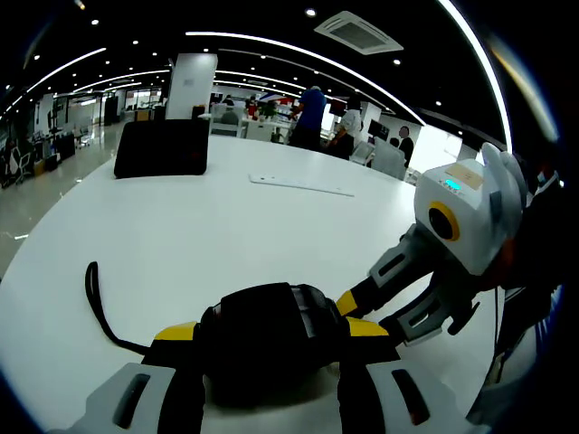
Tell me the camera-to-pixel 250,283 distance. about 7.6 in
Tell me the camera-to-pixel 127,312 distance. about 4.8 in
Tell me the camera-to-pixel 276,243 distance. about 10.2 in
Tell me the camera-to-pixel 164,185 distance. about 12.6 in
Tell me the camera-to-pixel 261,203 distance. about 13.4 in
